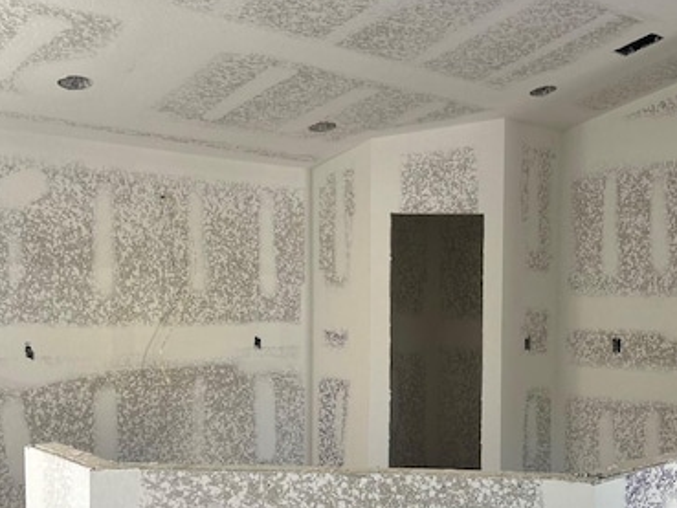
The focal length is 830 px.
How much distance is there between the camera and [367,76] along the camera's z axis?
472 centimetres

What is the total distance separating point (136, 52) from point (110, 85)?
42cm

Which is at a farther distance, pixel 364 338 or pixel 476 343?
pixel 476 343

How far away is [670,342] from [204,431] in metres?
3.17

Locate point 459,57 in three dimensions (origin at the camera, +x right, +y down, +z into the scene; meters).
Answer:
(0.66, -1.05, 4.55)

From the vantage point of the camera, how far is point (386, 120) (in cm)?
545

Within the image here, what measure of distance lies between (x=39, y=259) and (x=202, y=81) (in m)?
1.48

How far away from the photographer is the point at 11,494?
4.89 meters

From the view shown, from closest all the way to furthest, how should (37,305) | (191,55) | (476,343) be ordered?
1. (191,55)
2. (37,305)
3. (476,343)

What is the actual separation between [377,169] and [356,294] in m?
0.88

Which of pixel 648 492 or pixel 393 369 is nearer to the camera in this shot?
pixel 648 492

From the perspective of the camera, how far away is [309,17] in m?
3.92

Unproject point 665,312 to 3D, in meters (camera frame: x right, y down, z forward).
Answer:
(2.15, 0.38, 5.30)

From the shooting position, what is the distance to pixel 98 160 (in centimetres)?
532

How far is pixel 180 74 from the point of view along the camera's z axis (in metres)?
4.44

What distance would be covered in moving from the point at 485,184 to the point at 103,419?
2856mm

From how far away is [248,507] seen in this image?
9.20 feet

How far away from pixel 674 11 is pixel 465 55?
3.62 ft

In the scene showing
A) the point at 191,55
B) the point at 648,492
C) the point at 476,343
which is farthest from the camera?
the point at 476,343

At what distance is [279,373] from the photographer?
6.11 m

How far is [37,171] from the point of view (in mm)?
5090

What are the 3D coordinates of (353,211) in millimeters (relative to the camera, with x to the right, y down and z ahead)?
(112, -294, 5998)
